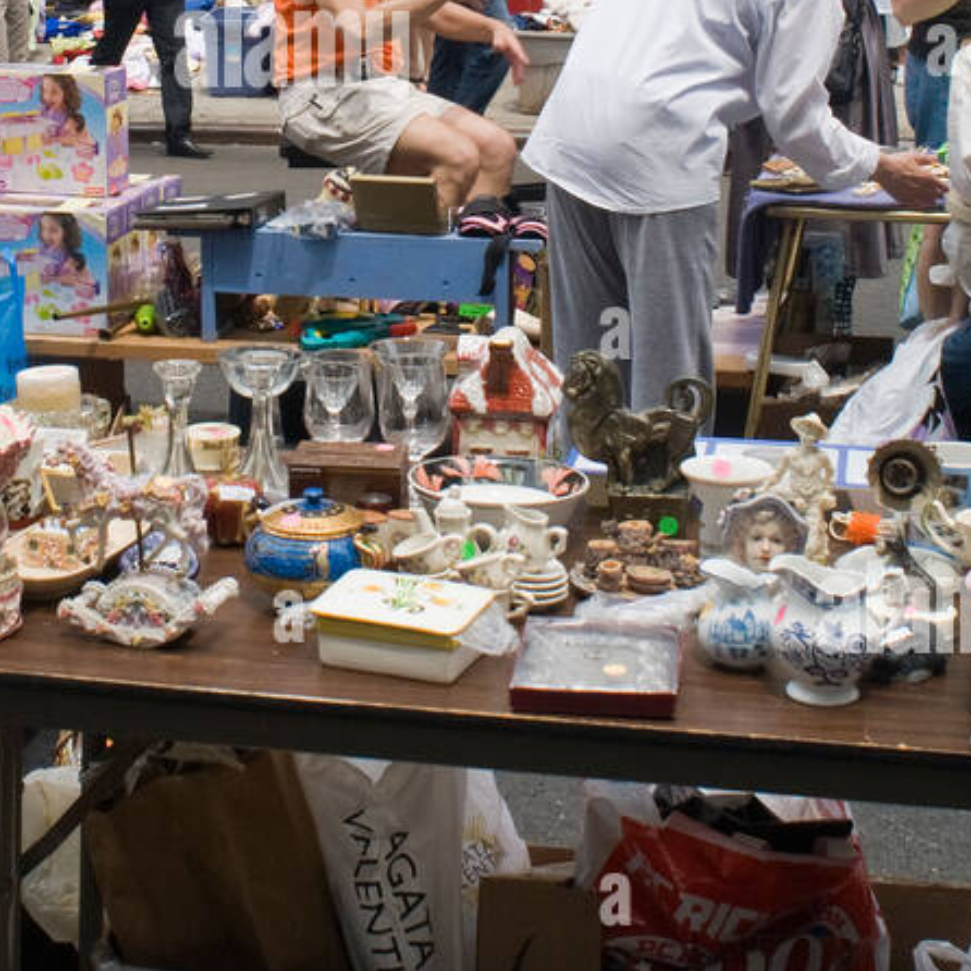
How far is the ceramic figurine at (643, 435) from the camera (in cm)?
350.2
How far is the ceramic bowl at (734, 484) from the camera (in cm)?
354.4
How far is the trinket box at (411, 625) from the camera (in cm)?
297.9
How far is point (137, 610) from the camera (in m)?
3.117
